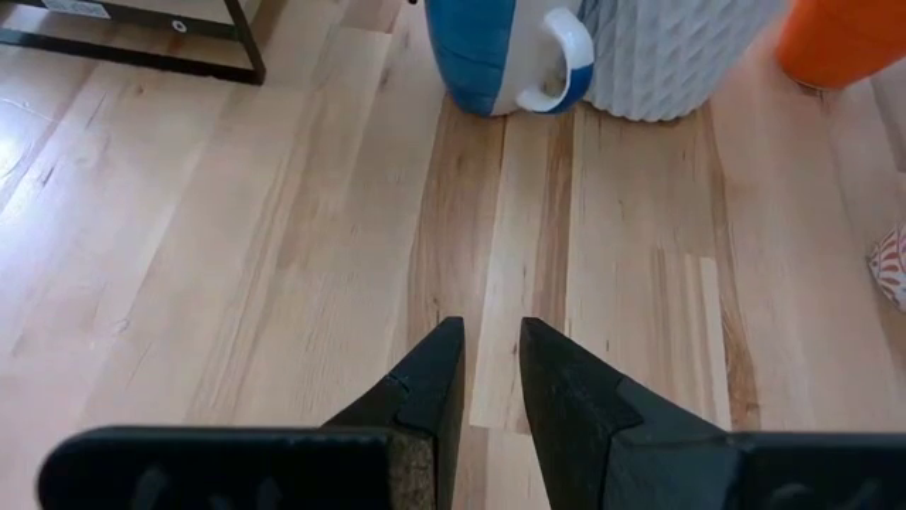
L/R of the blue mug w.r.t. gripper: right
